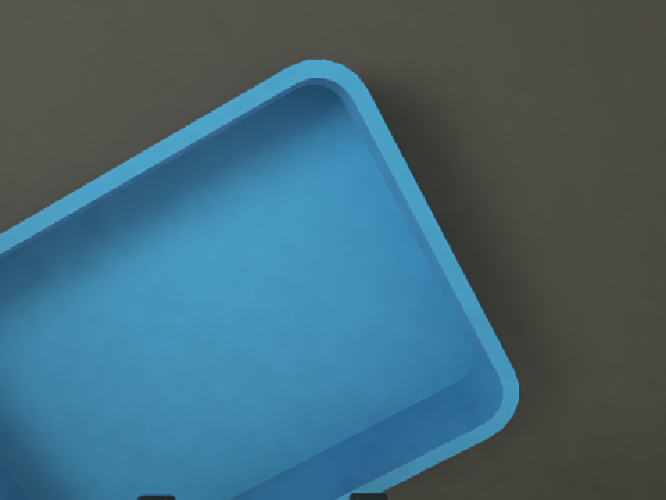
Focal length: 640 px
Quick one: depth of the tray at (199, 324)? about 23.0 cm
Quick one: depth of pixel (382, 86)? about 22.1 cm
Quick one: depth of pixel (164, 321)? about 22.9 cm
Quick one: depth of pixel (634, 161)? about 23.2 cm
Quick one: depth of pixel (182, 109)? about 21.8 cm
